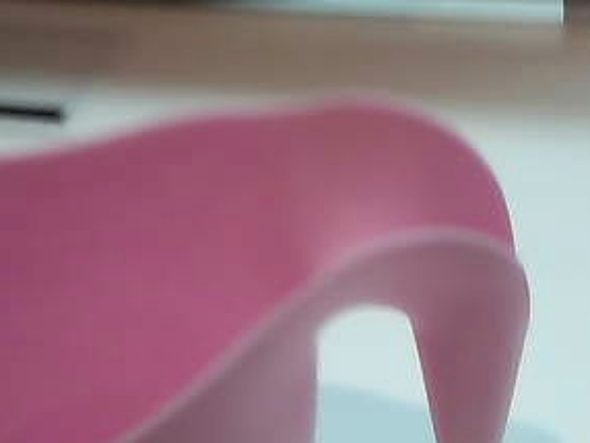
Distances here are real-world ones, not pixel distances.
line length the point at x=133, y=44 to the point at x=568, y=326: 38.4 cm.
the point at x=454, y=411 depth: 27.6 cm.
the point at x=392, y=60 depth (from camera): 62.7 cm.
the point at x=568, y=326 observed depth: 44.9 cm.
